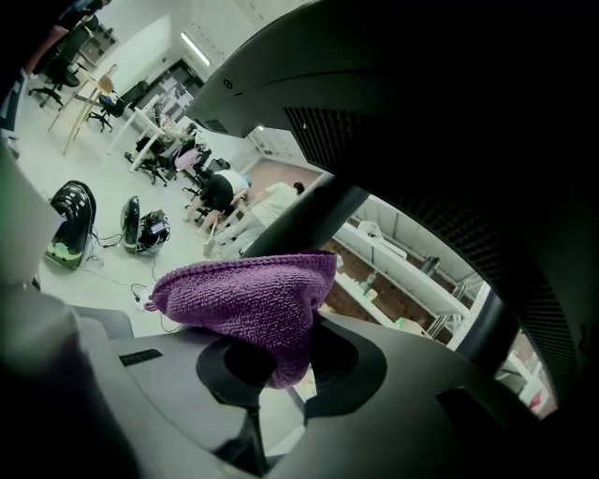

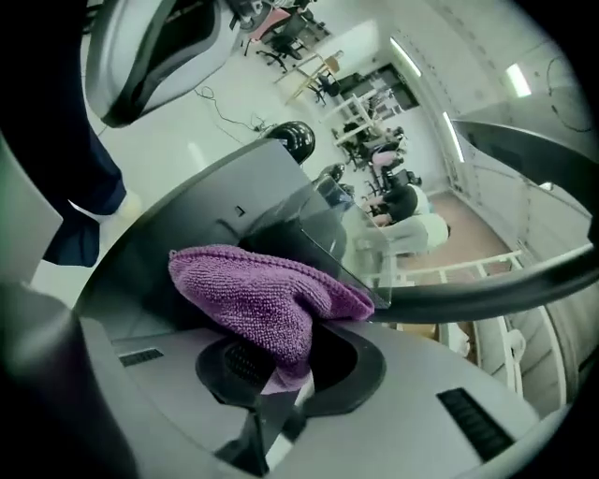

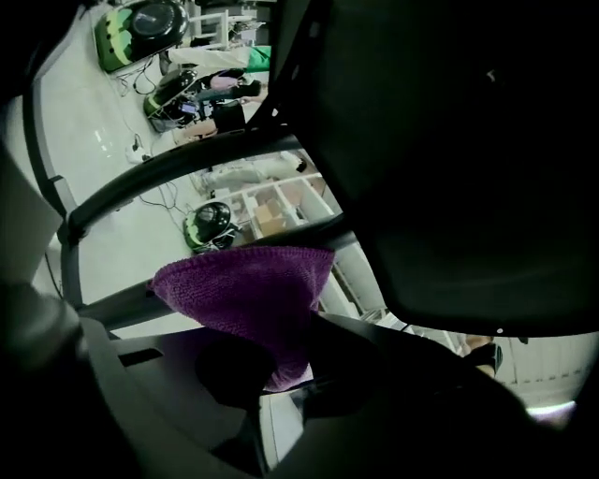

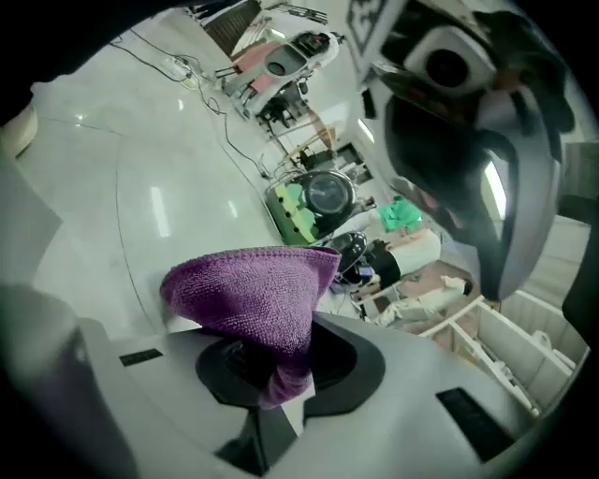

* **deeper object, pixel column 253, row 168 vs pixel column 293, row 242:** Pixel column 253, row 168.
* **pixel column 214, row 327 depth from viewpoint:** 0.07 m.
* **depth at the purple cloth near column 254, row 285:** 0.07 m.
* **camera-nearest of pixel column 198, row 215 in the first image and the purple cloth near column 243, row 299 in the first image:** The purple cloth near column 243, row 299 in the first image.
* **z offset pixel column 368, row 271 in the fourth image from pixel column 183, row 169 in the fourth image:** 0.72 m.
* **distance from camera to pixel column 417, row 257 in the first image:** 1.36 m.
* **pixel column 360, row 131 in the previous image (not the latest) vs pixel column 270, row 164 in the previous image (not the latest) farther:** Pixel column 270, row 164 in the previous image (not the latest).
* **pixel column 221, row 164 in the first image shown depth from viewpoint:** 3.08 m.
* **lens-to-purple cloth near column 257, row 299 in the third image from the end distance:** 0.07 m.
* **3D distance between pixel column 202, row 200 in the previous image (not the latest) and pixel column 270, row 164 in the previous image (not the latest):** 1.12 m.
